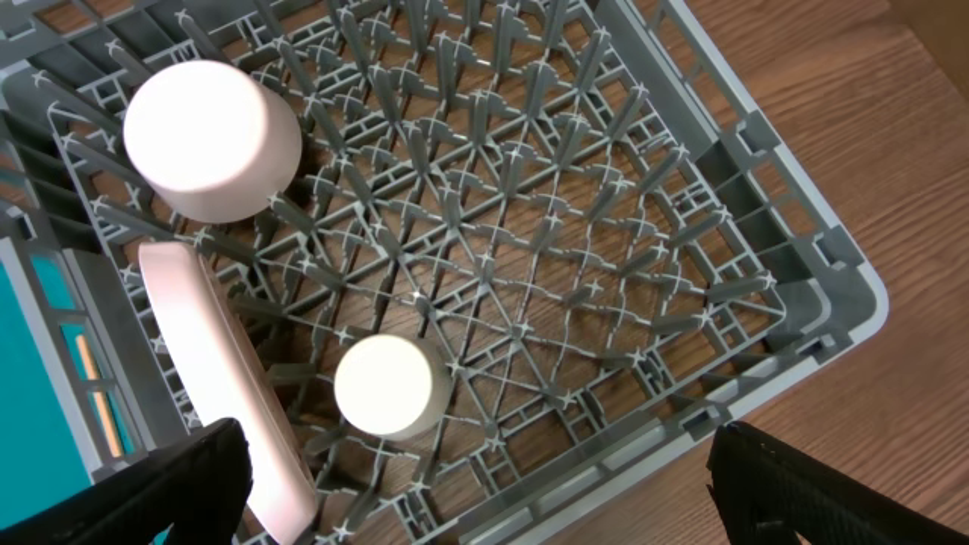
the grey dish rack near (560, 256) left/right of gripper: Right
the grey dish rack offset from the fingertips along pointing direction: 30.6 centimeters
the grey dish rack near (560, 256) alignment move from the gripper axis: 6.5 centimeters right and 8.9 centimeters down
